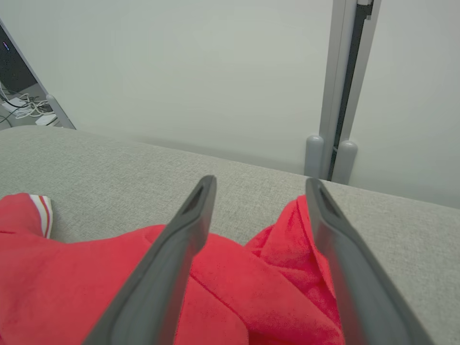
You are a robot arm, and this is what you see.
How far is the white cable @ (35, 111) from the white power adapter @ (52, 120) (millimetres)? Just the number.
306
